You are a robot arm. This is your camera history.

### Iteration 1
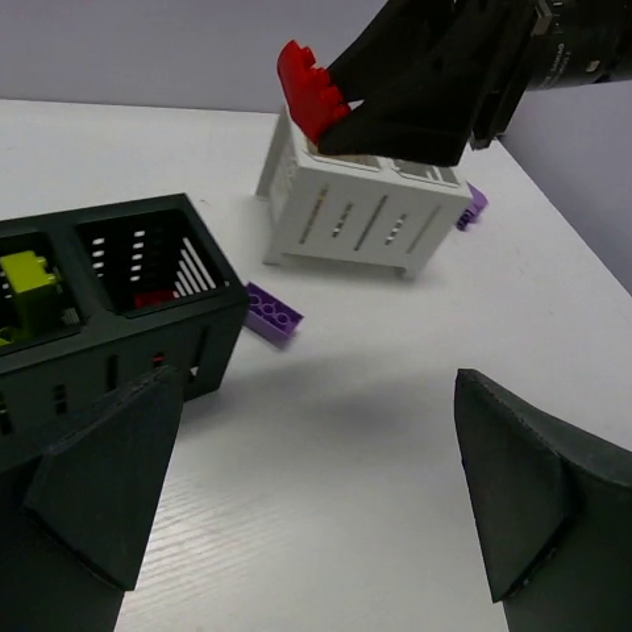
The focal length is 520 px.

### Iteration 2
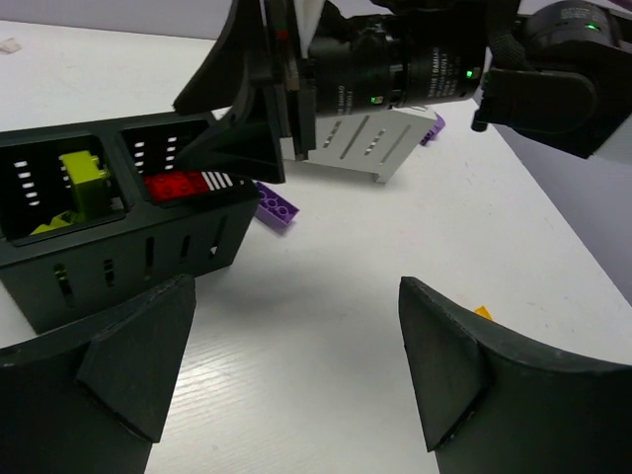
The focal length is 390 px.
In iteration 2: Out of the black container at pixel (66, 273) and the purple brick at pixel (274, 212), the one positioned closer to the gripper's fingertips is the black container.
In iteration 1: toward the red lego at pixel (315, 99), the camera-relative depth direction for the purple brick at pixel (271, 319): closer
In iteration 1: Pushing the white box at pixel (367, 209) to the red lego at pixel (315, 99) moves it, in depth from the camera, closer
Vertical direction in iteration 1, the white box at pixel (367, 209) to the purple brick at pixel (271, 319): down.
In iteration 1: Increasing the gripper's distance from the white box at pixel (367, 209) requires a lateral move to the left.
